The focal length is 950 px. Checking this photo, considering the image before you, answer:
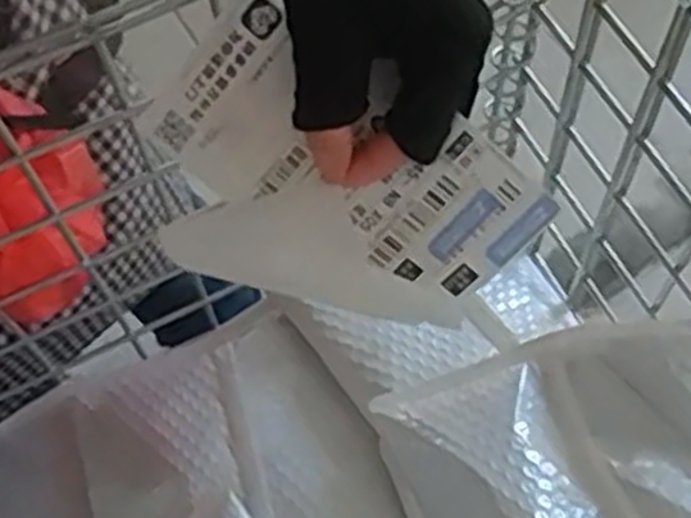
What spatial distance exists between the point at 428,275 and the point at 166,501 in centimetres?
25.0

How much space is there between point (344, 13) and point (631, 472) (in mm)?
286

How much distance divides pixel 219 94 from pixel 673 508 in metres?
0.30

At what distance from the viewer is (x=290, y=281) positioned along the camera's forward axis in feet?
1.28

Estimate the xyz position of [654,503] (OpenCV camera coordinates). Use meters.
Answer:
(0.156, 0.124, 0.472)

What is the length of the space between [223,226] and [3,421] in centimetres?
33.3

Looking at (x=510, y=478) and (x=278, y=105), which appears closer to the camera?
(x=278, y=105)

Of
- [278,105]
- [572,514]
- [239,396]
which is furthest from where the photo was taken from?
[239,396]

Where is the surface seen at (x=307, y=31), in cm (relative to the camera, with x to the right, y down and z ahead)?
(-1.4, -8.5, 35.4)

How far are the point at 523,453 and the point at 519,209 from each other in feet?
0.57

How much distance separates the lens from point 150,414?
0.59 m

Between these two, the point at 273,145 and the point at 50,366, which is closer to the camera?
the point at 273,145

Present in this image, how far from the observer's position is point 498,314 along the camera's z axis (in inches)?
23.24

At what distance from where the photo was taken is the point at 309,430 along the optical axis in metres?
0.57

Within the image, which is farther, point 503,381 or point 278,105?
point 503,381

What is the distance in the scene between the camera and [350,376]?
57.1 cm

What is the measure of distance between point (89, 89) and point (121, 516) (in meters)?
0.28

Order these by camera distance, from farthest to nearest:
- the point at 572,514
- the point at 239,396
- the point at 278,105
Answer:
the point at 239,396 → the point at 572,514 → the point at 278,105

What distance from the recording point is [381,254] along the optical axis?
39.3 centimetres

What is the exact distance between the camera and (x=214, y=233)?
0.39 metres

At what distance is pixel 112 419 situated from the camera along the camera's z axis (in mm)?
602

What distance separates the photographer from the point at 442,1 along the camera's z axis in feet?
1.15

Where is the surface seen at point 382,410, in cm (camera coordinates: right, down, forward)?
(2.1, 8.7, 54.1)
